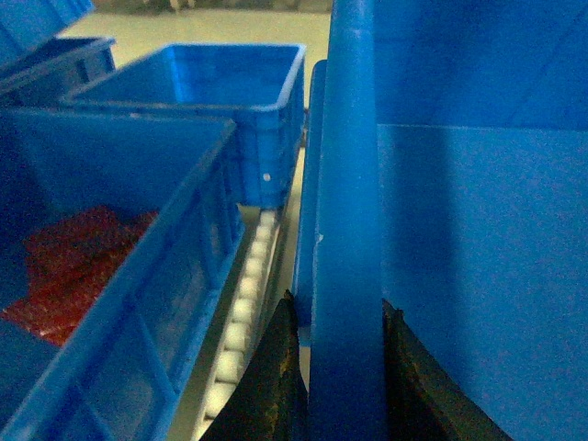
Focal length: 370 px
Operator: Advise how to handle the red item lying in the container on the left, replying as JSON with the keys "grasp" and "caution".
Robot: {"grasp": "reach in from above and pinch a raised fold", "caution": "avoid hitting the container's walls with the gripper"}
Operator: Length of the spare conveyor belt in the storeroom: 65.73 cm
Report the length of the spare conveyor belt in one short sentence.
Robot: The spare conveyor belt is 65.73 cm long.
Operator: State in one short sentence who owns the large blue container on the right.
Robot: The photo can't show who owns it.
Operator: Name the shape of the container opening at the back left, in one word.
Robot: Rectangular
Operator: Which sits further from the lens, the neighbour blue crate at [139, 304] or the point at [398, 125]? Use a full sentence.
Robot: Of the point at [398, 125] and the neighbour blue crate at [139, 304], the one sitting further away is the point at [398, 125].
